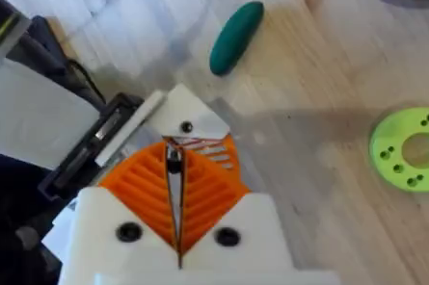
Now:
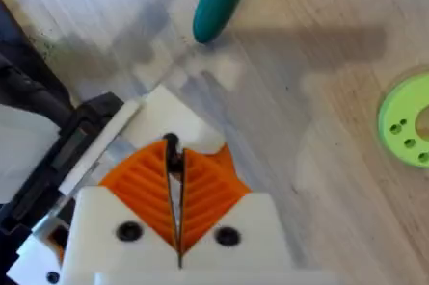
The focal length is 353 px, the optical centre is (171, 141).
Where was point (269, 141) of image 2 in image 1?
[273, 163]
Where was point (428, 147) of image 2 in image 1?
[415, 173]
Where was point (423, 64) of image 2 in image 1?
[407, 100]
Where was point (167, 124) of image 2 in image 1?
[185, 115]
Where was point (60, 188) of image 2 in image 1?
[95, 161]
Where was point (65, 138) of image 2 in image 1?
[104, 118]
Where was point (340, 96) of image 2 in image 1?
[336, 126]
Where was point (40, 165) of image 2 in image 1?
[82, 138]
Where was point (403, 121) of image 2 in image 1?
[391, 148]
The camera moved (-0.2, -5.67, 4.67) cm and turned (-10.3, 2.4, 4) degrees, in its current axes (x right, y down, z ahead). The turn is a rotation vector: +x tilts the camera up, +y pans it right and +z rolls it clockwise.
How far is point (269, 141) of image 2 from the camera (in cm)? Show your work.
Match in image 1: (273, 163)
Lens distortion: small
With the camera's turn undone = (273, 163) rotated by (10.3, -2.4, -4) degrees = (257, 93)
Parallax in y = 93 − 141 = -48 px
Pixels from centre = 93 − 141 = -48 px
Depth = (focal length × move down − pixels from centre × move ahead) ÷ parallax = (353 × (-5.67) − (-48) × 4.67) ÷ (-48) = (-2001.51 − (-224.16)) ÷ (-48) = -1777.35 ÷ (-48) = 37.0 cm
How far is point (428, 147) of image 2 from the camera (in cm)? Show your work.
Match in image 1: (415, 173)
Lens distortion: small
With the camera's turn undone = (415, 173) rotated by (10.3, -2.4, -4) degrees = (394, 93)
Parallax in y = 93 − 147 = -54 px
Pixels from centre = 93 − 141 = -48 px
Depth = (focal length × move down − pixels from centre × move ahead) ÷ parallax = (353 × (-5.67) − (-48) × 4.67) ÷ (-54) = (-2001.51 − (-224.16)) ÷ (-54) = -1777.35 ÷ (-54) = 32.9 cm
